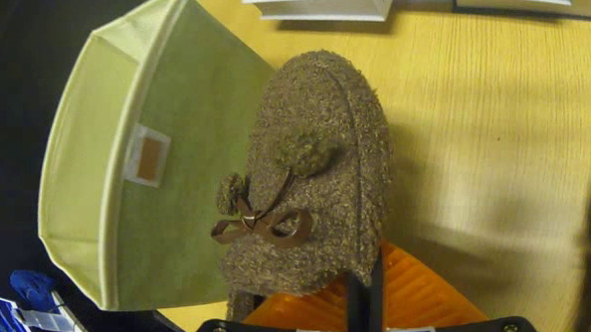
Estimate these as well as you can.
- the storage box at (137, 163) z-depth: 21.1 centimeters
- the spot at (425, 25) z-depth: 28.6 centimeters
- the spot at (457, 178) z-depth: 24.8 centimeters
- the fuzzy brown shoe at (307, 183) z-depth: 12.8 centimeters
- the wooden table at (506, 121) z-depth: 22.9 centimeters
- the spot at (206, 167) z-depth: 27.1 centimeters
